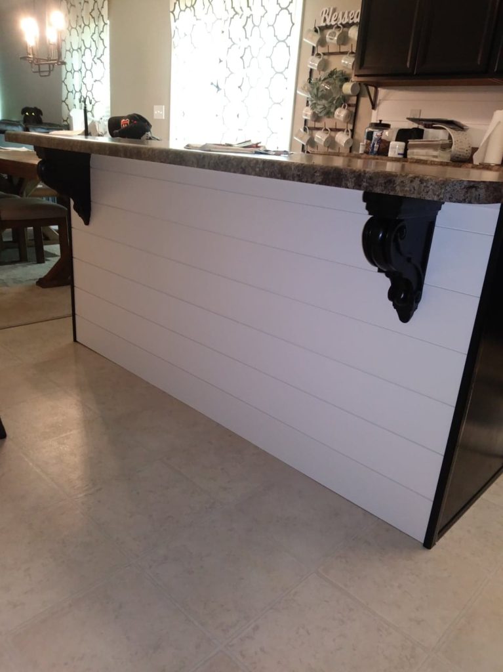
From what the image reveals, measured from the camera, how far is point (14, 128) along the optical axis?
213 inches

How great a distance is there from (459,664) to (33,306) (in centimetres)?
264

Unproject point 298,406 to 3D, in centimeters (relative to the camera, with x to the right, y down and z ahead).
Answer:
(14, 21, 154)

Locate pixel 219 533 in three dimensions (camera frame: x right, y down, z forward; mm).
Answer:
(-82, 502, 1294)

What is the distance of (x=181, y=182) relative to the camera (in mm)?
1723

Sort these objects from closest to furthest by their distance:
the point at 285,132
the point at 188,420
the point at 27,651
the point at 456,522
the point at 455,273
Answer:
1. the point at 27,651
2. the point at 455,273
3. the point at 456,522
4. the point at 188,420
5. the point at 285,132

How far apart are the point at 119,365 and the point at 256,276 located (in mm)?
920

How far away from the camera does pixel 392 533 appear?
1340 mm

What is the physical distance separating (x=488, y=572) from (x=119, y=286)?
162 centimetres

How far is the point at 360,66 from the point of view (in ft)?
9.77

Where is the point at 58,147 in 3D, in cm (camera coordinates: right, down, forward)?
(-61, -59, 160)

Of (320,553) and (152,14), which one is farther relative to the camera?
(152,14)

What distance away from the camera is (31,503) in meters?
1.35

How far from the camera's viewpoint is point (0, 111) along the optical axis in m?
7.19

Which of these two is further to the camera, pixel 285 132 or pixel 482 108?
pixel 285 132

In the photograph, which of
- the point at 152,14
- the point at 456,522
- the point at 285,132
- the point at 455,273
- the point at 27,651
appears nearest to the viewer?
the point at 27,651

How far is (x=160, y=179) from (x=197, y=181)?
7.9 inches

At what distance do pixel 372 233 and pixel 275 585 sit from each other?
803 millimetres

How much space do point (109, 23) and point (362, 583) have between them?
5.84m

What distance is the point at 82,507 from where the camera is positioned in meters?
1.34

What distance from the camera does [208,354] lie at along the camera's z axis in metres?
1.79

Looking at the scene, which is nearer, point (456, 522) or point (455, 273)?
point (455, 273)

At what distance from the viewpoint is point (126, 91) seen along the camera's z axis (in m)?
5.19
